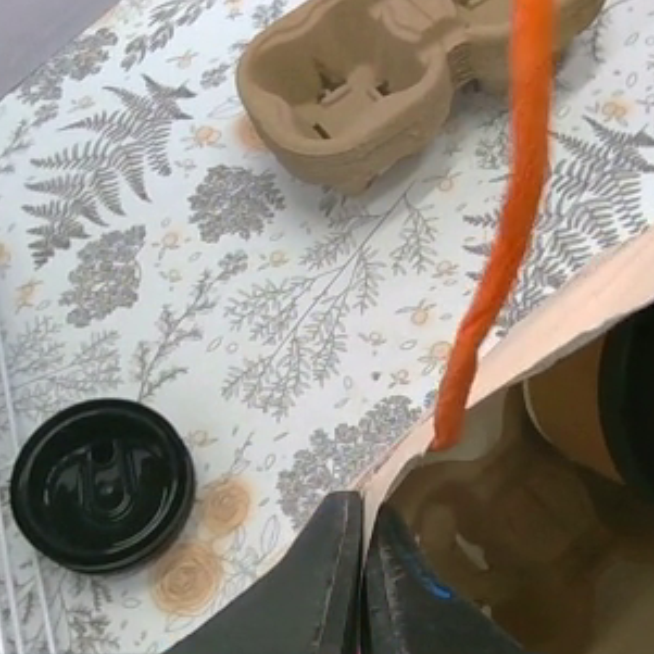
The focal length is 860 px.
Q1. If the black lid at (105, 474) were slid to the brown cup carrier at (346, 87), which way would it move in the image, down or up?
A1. up

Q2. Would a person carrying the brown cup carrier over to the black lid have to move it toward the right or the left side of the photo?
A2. left

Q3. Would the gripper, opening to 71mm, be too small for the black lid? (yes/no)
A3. yes

